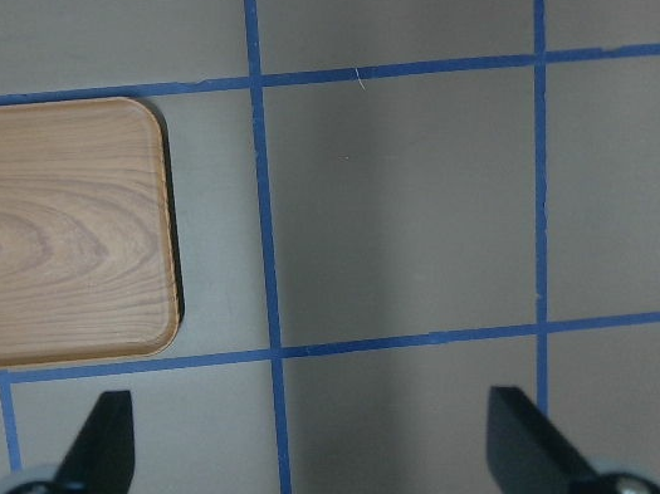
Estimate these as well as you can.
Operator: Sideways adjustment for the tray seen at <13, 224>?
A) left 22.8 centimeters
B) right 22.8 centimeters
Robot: A
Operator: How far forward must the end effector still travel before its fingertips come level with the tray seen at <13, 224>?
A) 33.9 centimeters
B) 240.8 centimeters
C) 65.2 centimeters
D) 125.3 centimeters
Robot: A
